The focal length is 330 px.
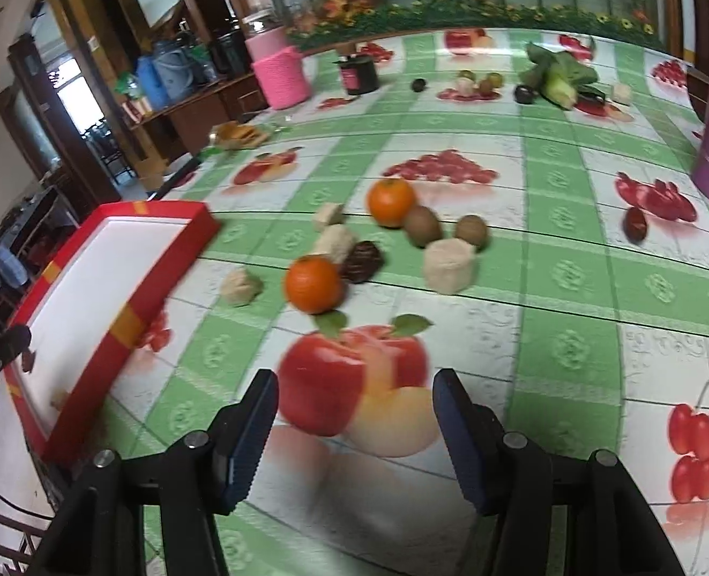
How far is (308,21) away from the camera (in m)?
1.065

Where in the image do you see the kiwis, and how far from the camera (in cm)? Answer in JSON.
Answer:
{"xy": [422, 225], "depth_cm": 19.0}

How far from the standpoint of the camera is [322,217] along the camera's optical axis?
8.95 inches

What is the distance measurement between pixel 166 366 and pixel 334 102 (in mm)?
442

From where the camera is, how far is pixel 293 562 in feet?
0.343

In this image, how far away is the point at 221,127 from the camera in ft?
1.322

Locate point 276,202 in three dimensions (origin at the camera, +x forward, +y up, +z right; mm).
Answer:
(288, 78, -71)

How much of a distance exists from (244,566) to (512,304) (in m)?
0.190

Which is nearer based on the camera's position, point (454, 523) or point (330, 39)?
point (454, 523)

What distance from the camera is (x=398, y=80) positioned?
1.531ft

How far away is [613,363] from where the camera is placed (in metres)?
0.122

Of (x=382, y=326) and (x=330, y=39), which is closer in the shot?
(x=382, y=326)

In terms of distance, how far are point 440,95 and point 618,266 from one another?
1.114 ft

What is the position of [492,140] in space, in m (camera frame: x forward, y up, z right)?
(0.271, 0.140, 0.131)

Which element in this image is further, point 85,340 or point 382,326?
point 85,340

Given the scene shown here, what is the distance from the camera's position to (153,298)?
228 mm

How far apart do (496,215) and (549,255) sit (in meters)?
0.049

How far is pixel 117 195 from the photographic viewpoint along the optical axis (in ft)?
9.727

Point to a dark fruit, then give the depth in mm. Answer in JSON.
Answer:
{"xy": [364, 260], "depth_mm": 191}
